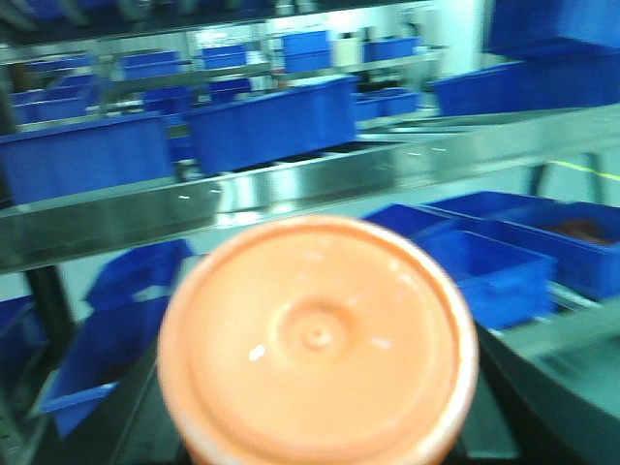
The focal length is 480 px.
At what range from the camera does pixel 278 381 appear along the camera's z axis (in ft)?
0.257

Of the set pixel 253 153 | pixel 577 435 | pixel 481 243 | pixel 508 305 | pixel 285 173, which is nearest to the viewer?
pixel 577 435

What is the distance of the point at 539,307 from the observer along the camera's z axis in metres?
1.385

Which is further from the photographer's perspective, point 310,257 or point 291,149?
point 291,149

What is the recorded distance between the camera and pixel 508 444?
0.080 m

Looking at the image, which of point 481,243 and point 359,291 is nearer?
point 359,291

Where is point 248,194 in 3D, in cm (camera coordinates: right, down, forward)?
(-12.7, -4.5, 96.5)

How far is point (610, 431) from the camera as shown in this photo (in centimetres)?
7.0

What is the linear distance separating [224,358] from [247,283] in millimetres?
14

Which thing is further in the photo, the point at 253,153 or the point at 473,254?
the point at 473,254

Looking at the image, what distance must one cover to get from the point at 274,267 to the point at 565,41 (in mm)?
1334

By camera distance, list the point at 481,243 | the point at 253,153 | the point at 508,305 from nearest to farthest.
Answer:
1. the point at 253,153
2. the point at 508,305
3. the point at 481,243

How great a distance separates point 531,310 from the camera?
137.9 centimetres

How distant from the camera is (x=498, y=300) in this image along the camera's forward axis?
1319 millimetres

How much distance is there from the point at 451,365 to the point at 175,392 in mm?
45

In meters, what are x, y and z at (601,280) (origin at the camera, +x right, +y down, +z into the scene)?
(0.844, 0.186, 1.388)

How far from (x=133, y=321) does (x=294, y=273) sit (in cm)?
155.6

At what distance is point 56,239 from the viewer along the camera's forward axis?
0.875 meters

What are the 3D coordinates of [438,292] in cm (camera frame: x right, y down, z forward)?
(2.3, 1.4, 8.7)

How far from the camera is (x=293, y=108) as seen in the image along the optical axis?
1132 millimetres

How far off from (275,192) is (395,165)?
0.854ft

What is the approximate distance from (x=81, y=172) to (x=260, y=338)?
103.7 cm

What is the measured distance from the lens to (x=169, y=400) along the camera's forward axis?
0.247 feet
